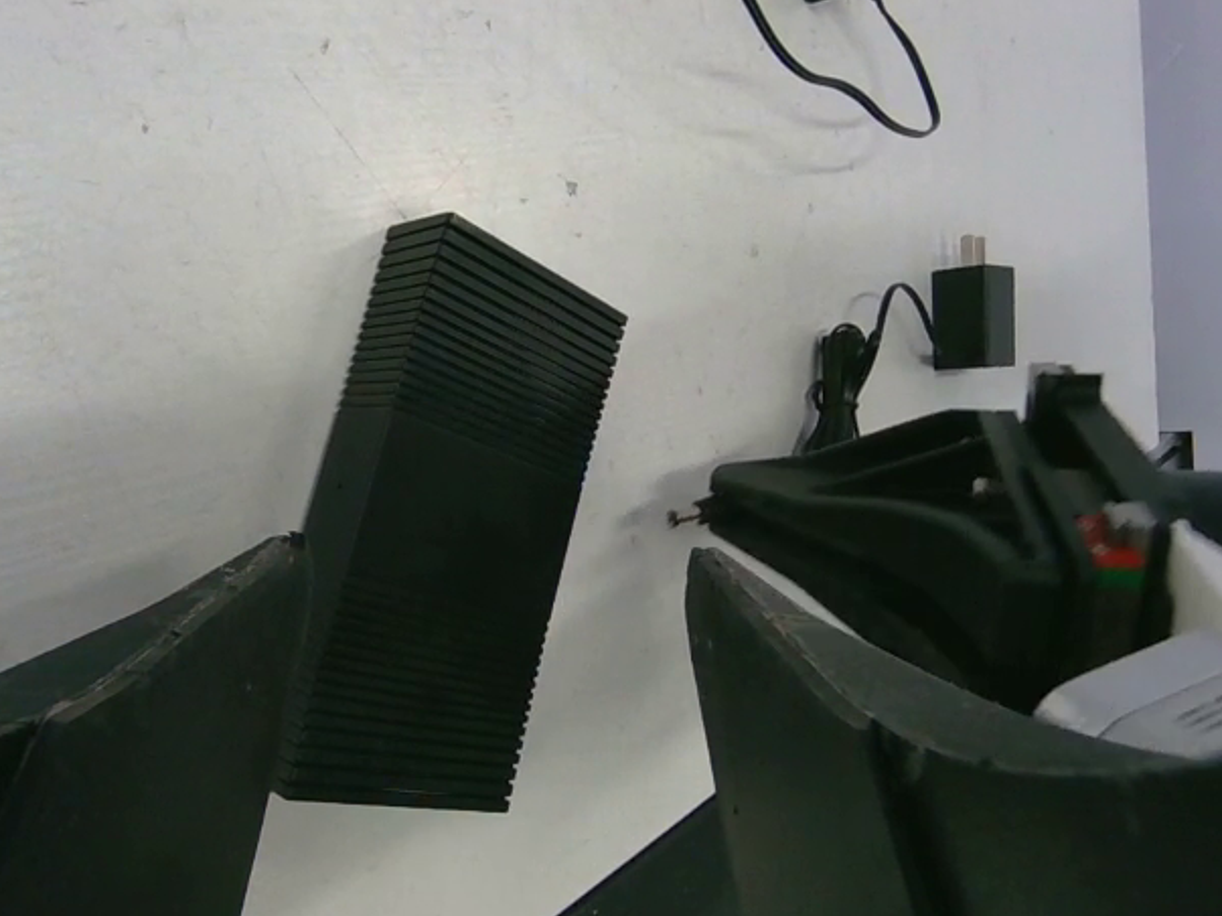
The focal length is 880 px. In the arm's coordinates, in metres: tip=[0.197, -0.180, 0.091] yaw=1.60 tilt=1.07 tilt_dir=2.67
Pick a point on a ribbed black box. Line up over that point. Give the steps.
Ribbed black box: pixel (442, 511)
Where the gripper would land: (278, 527)
Error right in the image: about 0.029 m
Error up in the image: about 0.004 m
Image right, in the arm's axes = (cos(yaw), sin(yaw)) = (cos(1.60), sin(1.60)) = (-0.029, 1.000)
Image up, in the arm's axes = (-sin(yaw), cos(yaw)) = (-1.000, -0.029)
Move = error right * image right + error up * image up = 0.029 * (-0.029, 1.000) + 0.004 * (-1.000, -0.029) = (-0.005, 0.029) m
New position = tip + move = (0.197, -0.180) + (-0.005, 0.029) = (0.192, -0.151) m
Distance to move = sqrt((-0.005)^2 + 0.029^2) = 0.029 m
Lined up already (within 0.02 m)? 0.029 >= 0.02, so no
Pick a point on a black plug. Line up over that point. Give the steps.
Black plug: pixel (973, 286)
Where the gripper would land: (278, 527)
Error right in the image: about 0.329 m
Error up in the image: about 0.097 m
Image right, in the arm's axes = (cos(yaw), sin(yaw)) = (cos(1.60), sin(1.60)) = (-0.029, 1.000)
Image up, in the arm's axes = (-sin(yaw), cos(yaw)) = (-1.000, -0.029)
Move = error right * image right + error up * image up = 0.329 * (-0.029, 1.000) + 0.097 * (-1.000, -0.029) = (-0.107, 0.326) m
New position = tip + move = (0.197, -0.180) + (-0.107, 0.326) = (0.090, 0.146) m
Distance to move = sqrt((-0.107)^2 + 0.326^2) = 0.343 m
Lined up already (within 0.02 m)? 0.343 >= 0.02, so no
